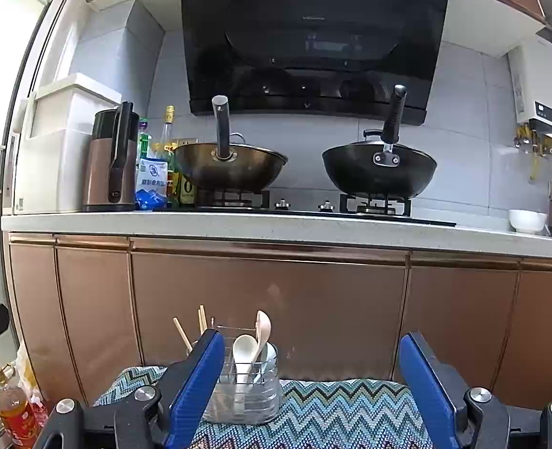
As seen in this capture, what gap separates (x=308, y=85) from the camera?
3.214 feet

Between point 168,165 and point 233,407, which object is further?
point 168,165

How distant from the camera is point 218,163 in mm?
725

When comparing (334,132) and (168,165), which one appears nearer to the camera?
(168,165)

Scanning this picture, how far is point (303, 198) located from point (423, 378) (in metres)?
1.043

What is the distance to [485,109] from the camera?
995mm

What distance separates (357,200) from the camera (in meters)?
0.845

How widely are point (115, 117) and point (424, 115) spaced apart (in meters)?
1.007

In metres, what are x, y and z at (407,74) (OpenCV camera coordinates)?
(0.439, -0.540, 0.872)

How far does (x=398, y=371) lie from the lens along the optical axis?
53.2 cm

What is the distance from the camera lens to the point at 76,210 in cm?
65.0

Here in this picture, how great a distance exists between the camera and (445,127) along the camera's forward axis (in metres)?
1.026

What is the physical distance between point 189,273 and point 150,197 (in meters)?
0.361

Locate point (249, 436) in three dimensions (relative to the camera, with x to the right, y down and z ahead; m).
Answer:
(-0.052, 0.328, 0.379)

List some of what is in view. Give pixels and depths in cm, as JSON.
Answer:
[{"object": "holder", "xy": [248, 386], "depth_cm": 40.5}]

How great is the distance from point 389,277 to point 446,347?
22.2 cm

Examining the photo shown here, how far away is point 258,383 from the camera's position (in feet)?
1.338
